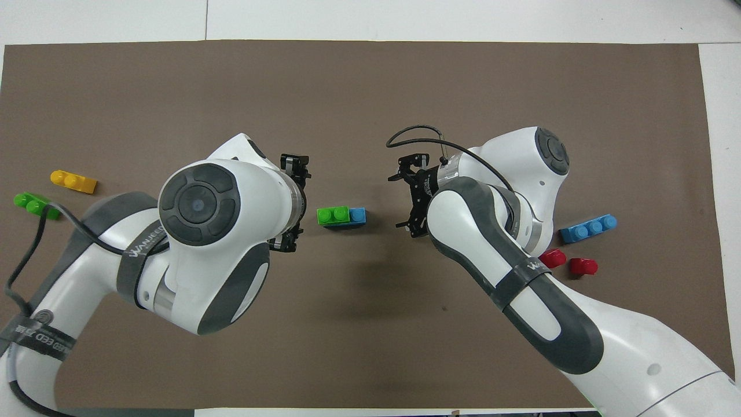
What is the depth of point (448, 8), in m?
0.92
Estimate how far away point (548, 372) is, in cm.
81.7
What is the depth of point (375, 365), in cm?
81.9
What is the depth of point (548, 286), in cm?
38.7
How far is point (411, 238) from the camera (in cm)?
85.1
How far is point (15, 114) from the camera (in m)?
0.89
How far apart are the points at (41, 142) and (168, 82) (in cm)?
31.1
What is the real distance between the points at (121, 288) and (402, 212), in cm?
57.3
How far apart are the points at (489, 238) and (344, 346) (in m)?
0.50
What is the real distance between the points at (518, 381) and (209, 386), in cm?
63.3
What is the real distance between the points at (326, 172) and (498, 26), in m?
0.52
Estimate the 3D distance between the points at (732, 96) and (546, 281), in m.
0.86
